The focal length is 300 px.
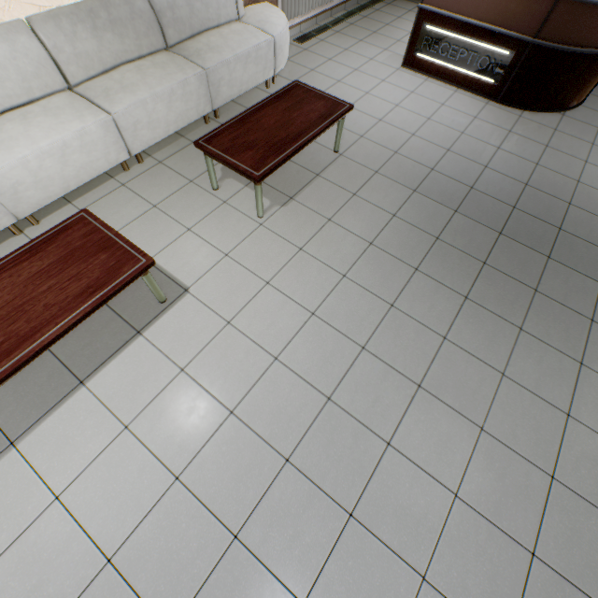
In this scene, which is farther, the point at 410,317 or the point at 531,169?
the point at 531,169

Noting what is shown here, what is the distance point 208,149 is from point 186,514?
2.84 metres

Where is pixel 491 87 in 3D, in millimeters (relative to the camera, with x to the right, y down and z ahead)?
(2838, -3113, 4398)

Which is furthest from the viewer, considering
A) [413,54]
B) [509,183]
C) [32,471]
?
[413,54]

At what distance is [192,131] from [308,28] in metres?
3.68

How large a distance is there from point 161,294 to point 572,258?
395cm

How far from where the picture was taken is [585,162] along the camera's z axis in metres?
3.87

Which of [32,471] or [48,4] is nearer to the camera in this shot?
[32,471]

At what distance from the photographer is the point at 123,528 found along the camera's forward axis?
1771 millimetres

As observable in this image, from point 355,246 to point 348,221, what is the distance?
33cm

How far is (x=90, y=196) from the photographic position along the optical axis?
122 inches

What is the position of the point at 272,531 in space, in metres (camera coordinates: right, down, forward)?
(-0.16, 1.40, 1.80)

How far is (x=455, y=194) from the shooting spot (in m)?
3.42

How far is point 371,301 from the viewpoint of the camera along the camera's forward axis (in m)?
2.65

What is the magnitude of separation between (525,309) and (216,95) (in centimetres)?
410

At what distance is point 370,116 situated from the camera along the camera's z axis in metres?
4.14

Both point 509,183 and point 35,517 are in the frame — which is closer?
point 35,517

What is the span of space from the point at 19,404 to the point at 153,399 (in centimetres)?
91

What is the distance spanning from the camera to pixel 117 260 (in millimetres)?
2078

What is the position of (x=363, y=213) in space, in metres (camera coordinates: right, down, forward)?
(0.69, -0.91, 3.19)

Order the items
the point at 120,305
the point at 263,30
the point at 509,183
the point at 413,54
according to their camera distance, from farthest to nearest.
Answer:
the point at 413,54 → the point at 263,30 → the point at 509,183 → the point at 120,305

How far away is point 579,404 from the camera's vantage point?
2.29m

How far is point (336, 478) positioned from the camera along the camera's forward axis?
1.96m
